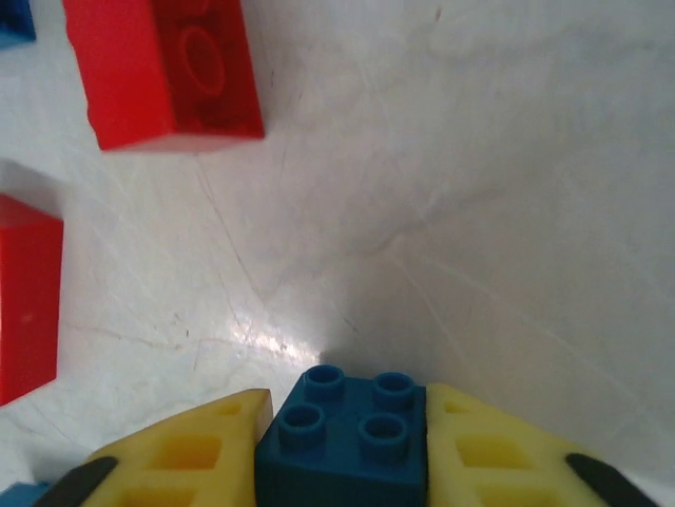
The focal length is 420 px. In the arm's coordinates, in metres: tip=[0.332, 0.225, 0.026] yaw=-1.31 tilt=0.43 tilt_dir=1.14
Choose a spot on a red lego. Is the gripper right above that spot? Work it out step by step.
Red lego: at (167, 71)
Where the gripper would land: (339, 411)
Error right in the image ~ -0.025 m
Error up in the image ~ 0.071 m
Image right, in the arm's axes = (cos(yaw), sin(yaw)) = (cos(-1.31), sin(-1.31)) = (0.258, -0.966)
Image up, in the arm's axes = (-sin(yaw), cos(yaw)) = (0.966, 0.258)
Move = error right * image right + error up * image up = -0.025 * (0.258, -0.966) + 0.071 * (0.966, 0.258) = (0.062, 0.042) m
Target = tip + move = (0.332, 0.225) + (0.062, 0.042) = (0.394, 0.267) m
Distance to move = sqrt(0.062**2 + 0.042**2) = 0.075 m
Lined up (within 0.02 m)? 0.075 >= 0.02, so no
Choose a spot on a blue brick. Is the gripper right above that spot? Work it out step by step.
Blue brick: at (343, 444)
Where the gripper would land: (339, 411)
Error right in the image ~ 0.006 m
Error up in the image ~ 0.005 m (measured in the arm's xy plane; from this camera angle, the point appears below the landing spot)
Image right, in the arm's axes = (cos(yaw), sin(yaw)) = (cos(-1.31), sin(-1.31)) = (0.258, -0.966)
Image up, in the arm's axes = (-sin(yaw), cos(yaw)) = (0.966, 0.258)
Move = error right * image right + error up * image up = 0.006 * (0.258, -0.966) + 0.005 * (0.966, 0.258) = (0.006, -0.005) m
Target = tip + move = (0.332, 0.225) + (0.006, -0.005) = (0.338, 0.220) m
Distance to move = sqrt(0.006**2 + (-0.005)**2) = 0.008 m
Lined up (within 0.02 m)? 0.008 < 0.02, so yes
